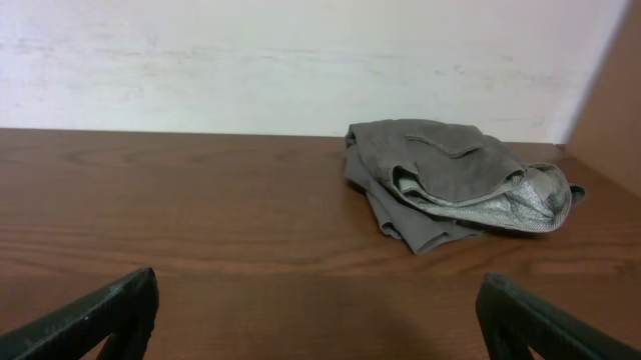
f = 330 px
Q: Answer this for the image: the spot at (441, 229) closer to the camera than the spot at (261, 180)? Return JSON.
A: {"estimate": true}
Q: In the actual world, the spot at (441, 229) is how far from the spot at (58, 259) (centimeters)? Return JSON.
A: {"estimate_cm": 39.5}
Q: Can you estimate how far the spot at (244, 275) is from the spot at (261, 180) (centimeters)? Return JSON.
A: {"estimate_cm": 18.0}
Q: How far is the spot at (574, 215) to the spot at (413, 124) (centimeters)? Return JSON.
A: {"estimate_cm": 24.9}
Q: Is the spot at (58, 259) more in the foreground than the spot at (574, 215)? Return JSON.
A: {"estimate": true}
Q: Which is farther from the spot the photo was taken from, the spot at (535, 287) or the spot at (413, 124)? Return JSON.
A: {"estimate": "spot at (413, 124)"}
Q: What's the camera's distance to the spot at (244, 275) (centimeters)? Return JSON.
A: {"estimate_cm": 31.8}
